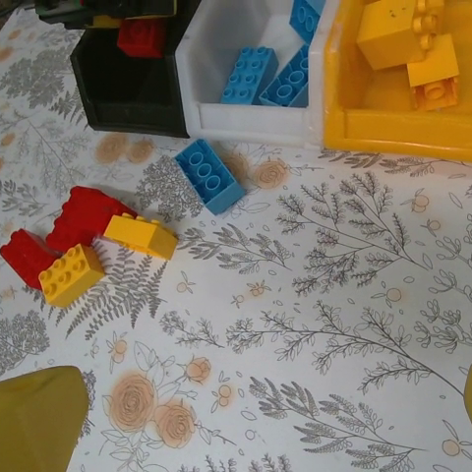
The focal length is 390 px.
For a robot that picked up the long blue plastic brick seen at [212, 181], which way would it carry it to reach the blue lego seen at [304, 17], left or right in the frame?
right
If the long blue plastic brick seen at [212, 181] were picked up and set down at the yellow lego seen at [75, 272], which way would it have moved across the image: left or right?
left
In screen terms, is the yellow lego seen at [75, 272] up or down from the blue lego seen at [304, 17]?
down
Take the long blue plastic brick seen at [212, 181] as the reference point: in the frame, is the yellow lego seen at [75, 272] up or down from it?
down
